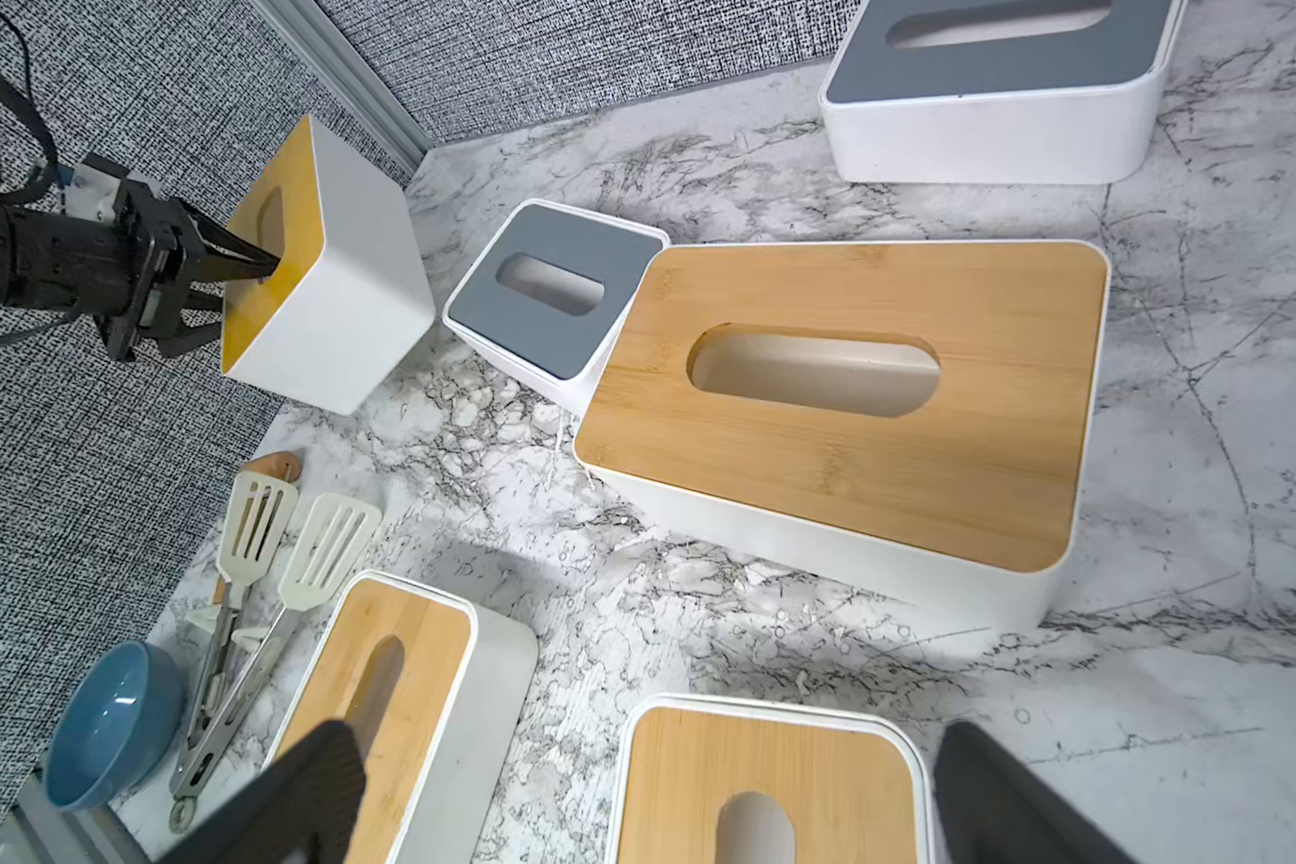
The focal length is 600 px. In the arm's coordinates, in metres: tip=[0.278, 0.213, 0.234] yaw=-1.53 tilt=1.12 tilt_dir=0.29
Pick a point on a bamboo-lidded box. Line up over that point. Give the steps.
Bamboo-lidded box: pixel (836, 417)
Going straight down, the gripper lands at: (859, 820)
Offset right in the picture ≈ 0.023 m (measured in the arm's xy plane; from this camera angle, the point appears left of the landing spot)
Offset up in the picture ≈ 0.129 m
Picture right, in the arm's axes = (cos(yaw), sin(yaw)) = (cos(-1.53), sin(-1.53)) = (0.041, -0.999)
Picture up, in the arm's axes = (-sin(yaw), cos(yaw)) = (0.999, 0.041)
Move = offset right × picture right + offset up × picture up = 0.023 × (0.041, -0.999) + 0.129 × (0.999, 0.041) = (0.130, -0.018) m
Target = tip + move = (0.278, 0.213) + (0.130, -0.018) = (0.408, 0.195) m
Length of the move = √(0.130² + (-0.018)²) = 0.131 m
Lined up to begin with (within 0.02 m)? 0.131 ≥ 0.02, so no
